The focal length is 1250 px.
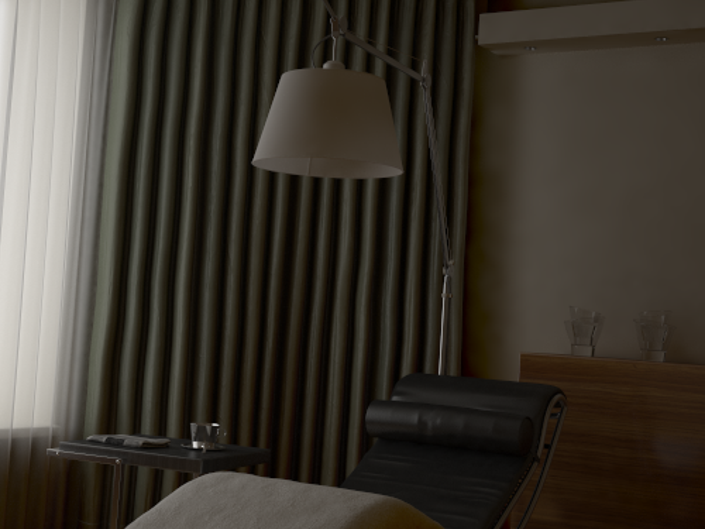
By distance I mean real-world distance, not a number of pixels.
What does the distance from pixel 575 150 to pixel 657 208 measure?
42 centimetres

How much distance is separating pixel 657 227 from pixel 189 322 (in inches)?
75.1

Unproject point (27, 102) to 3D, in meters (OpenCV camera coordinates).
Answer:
(-1.22, -0.61, 4.58)

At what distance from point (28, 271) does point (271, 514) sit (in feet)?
6.15

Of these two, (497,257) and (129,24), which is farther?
(497,257)

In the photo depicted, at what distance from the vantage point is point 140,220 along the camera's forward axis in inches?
192

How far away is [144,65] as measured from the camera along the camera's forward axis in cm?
493

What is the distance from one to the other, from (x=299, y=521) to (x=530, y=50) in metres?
2.82

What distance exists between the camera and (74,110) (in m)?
4.76

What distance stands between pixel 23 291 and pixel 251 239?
0.95m

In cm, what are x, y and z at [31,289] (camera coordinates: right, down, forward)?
(-121, 10, 464)

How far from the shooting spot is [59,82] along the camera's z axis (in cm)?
475

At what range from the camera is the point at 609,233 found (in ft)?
17.0

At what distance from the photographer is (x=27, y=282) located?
15.2 feet

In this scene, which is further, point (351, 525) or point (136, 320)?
point (136, 320)

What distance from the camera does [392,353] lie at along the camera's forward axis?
5153mm

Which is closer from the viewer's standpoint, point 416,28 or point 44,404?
point 44,404

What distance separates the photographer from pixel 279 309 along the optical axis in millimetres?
5082

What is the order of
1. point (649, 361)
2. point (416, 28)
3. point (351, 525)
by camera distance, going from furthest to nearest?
1. point (416, 28)
2. point (649, 361)
3. point (351, 525)

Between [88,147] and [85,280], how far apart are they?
0.53 meters

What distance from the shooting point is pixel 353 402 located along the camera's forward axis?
5.15 meters

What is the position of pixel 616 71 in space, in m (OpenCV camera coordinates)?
(1.08, -0.80, 5.22)

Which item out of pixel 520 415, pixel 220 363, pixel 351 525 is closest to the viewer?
pixel 351 525
